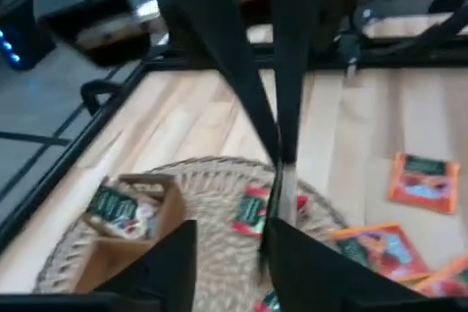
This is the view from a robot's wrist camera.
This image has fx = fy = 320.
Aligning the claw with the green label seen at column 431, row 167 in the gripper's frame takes 26 cm right and 6 cm down.
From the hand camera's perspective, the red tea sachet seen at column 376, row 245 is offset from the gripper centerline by 12 cm down.
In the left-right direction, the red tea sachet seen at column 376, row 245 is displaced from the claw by 16 cm right.
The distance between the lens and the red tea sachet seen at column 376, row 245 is 32 cm.
